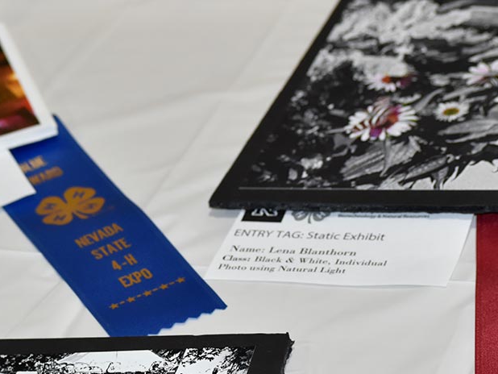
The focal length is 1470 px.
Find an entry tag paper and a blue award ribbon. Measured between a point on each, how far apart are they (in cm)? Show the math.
Entry tag paper: pixel (342, 247), depth: about 64.3 cm
Blue award ribbon: pixel (105, 243), depth: about 67.7 cm
Difference across the image: about 10.6 cm
Depth difference = 67.7 - 64.3 = 3.4 cm
Straight-line distance = sqrt(difference across the image^2 + depth difference^2) = sqrt(10.6^2 + 3.4^2) = 11.1 cm
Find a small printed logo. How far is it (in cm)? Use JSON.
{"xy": [70, 205], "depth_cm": 70.6}
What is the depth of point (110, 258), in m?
0.668
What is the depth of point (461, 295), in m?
0.607
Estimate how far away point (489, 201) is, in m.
0.629
